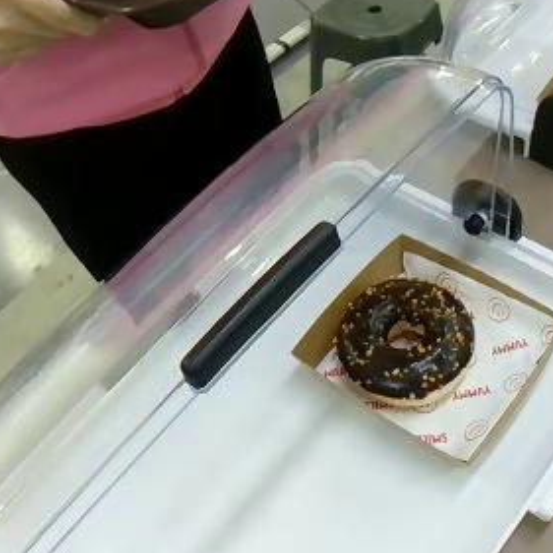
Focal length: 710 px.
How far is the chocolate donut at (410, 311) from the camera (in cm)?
47.5
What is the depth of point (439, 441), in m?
0.461
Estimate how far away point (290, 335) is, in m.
0.518
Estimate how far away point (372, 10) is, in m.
1.596
